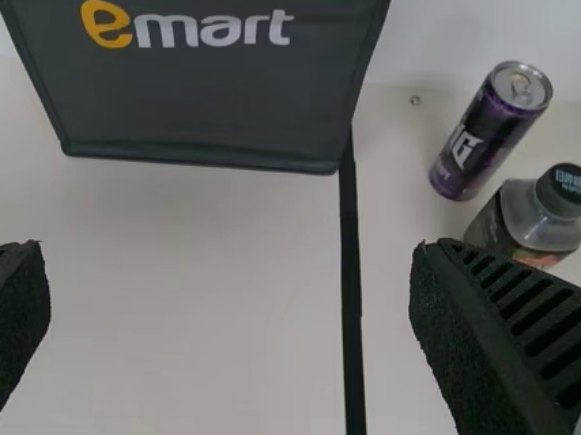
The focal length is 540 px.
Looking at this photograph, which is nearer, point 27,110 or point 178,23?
point 178,23

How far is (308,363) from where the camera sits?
47.7cm

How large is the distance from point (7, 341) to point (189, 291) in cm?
40.7

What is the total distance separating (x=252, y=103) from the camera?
477 mm

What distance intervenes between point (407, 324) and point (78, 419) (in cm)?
30.2

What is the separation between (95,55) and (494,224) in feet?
1.146

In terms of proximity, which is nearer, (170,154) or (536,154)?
(170,154)

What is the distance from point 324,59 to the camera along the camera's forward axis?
1.415ft

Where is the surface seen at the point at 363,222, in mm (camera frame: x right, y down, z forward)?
(75, 5, 554)

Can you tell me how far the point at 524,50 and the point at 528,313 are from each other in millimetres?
599

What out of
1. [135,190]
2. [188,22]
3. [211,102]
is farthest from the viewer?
[135,190]

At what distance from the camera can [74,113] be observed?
0.490 meters

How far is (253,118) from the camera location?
497 millimetres

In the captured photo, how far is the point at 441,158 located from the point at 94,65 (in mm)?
346

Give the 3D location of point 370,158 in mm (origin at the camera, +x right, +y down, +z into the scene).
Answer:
(88, -65, 595)

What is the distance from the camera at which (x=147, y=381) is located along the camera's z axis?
45.2 centimetres

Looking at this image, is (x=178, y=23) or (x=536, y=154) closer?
(x=178, y=23)

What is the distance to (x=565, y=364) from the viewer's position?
78 mm

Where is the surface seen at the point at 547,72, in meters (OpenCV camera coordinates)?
(0.300, -0.169, 0.634)

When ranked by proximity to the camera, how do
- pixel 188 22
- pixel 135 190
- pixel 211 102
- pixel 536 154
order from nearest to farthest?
pixel 188 22, pixel 211 102, pixel 135 190, pixel 536 154

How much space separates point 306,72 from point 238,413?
29.2 centimetres

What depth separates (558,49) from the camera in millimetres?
603

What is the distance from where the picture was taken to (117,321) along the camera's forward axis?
0.474m
